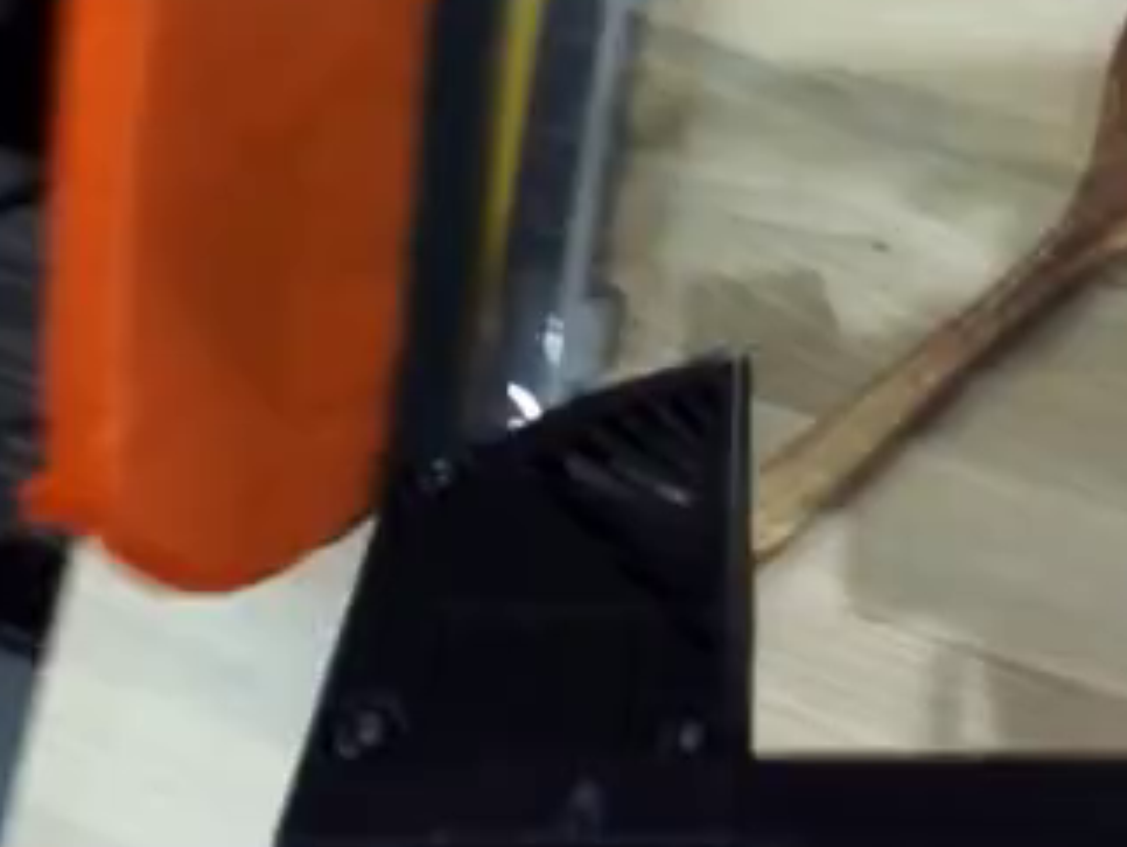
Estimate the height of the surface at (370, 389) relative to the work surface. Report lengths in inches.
roughly 3.2 in
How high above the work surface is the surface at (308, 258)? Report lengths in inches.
roughly 4.0 in
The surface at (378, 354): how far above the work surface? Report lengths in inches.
roughly 3.1 in
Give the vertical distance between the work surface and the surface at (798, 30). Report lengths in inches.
roughly 0.0 in
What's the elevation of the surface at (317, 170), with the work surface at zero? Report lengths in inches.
roughly 4.0 in
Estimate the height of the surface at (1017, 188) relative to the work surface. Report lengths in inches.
roughly 0.0 in
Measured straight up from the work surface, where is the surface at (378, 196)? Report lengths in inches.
roughly 3.3 in
